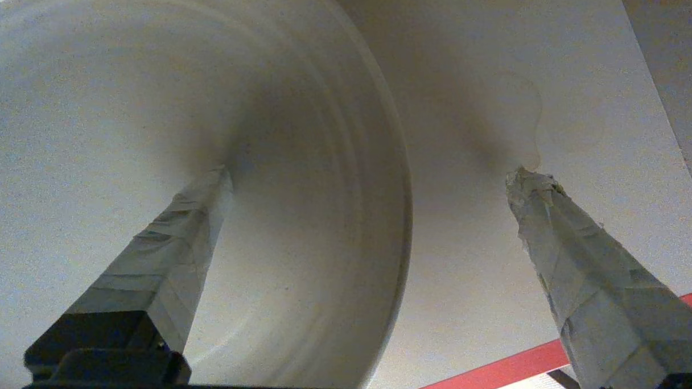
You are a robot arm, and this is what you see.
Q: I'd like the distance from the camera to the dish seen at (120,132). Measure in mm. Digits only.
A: 138
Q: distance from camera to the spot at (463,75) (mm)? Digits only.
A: 144
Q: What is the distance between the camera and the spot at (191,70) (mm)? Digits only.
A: 139
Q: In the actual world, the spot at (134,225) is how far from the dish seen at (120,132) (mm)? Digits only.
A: 36
